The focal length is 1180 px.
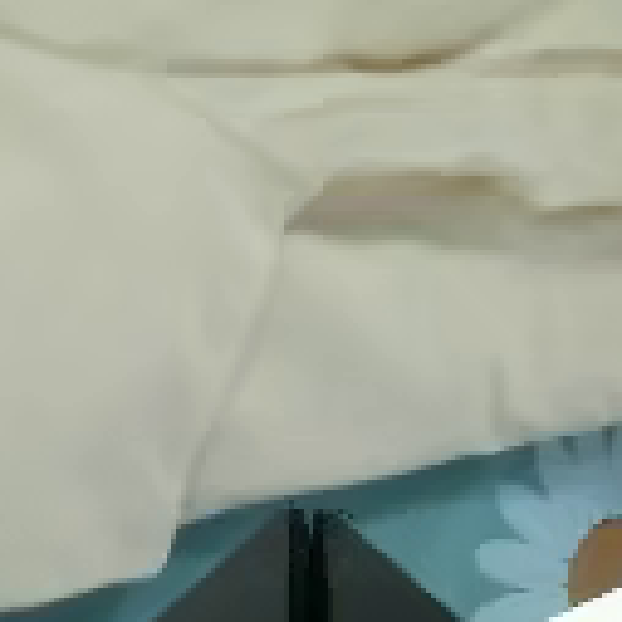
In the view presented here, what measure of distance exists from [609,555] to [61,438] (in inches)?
7.93

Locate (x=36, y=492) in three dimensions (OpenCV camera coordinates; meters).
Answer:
(-0.069, 0.046, 0.295)

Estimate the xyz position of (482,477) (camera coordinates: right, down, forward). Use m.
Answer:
(0.054, 0.053, 0.370)

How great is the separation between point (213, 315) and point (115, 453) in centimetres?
4.5

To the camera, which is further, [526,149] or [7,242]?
[526,149]

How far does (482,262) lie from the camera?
1.203 ft

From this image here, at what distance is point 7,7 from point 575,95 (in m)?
0.184

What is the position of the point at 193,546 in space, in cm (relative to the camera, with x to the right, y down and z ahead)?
(-3.2, 6.4, 31.8)

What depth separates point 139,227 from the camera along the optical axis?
308mm

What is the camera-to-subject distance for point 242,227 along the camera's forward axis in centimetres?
32.3

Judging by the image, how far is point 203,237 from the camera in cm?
31.7

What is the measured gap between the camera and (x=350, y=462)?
0.343 m

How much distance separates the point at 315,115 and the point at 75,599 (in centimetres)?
14.7

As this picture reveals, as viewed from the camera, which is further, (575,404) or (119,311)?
(575,404)

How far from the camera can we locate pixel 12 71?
11.41 inches

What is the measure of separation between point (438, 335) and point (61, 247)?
0.121 metres

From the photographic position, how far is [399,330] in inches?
13.83

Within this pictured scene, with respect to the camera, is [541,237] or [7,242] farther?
[541,237]

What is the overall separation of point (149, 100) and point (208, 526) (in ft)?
0.378

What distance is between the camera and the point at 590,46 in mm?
385

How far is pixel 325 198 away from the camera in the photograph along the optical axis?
337 millimetres
